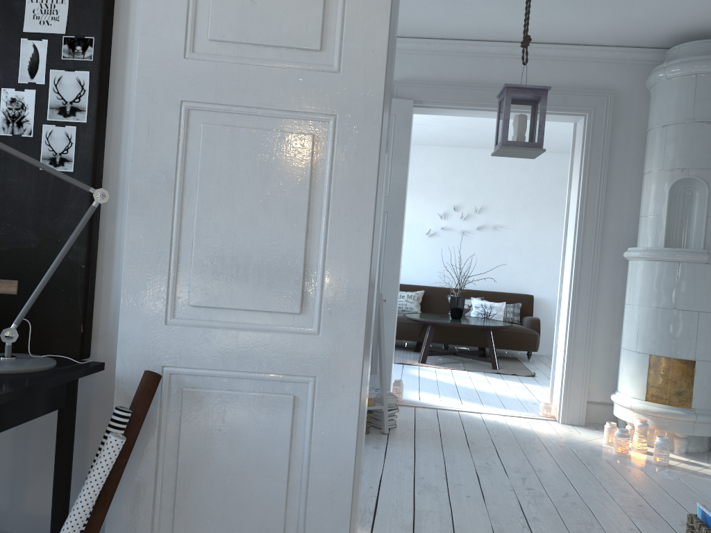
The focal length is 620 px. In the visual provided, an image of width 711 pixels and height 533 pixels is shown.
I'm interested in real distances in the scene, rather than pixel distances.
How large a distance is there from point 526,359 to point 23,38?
7.24 metres

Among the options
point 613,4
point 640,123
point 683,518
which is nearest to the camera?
point 683,518

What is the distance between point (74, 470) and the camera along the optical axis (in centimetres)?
187

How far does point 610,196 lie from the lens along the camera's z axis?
4.62 metres

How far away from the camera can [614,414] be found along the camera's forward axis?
14.4 feet

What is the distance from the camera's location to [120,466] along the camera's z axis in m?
1.56

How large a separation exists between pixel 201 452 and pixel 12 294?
2.43 feet

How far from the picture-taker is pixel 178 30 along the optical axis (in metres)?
1.64

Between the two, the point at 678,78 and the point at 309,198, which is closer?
the point at 309,198

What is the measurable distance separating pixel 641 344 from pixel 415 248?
15.7ft

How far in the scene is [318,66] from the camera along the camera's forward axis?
5.49 ft

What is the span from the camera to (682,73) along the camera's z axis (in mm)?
4072

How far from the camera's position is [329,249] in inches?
66.3

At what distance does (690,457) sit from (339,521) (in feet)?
10.5

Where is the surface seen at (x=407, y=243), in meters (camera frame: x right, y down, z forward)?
(0.74, -0.48, 8.74)

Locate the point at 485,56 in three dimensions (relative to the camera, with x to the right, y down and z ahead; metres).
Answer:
(0.99, -1.69, 4.69)

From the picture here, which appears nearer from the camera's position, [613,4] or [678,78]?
[613,4]

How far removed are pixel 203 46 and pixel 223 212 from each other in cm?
45

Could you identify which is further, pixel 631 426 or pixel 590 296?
pixel 590 296

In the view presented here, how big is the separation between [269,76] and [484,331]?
642 cm

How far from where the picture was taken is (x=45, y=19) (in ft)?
5.87

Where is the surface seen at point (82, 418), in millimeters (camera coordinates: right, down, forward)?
(-824, 425, 1862)

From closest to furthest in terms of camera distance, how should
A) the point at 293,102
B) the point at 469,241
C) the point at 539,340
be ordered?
the point at 293,102 → the point at 539,340 → the point at 469,241
